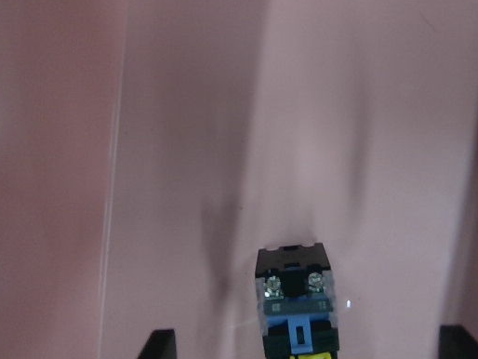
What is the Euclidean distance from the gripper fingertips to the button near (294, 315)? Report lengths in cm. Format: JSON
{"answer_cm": 0.9}
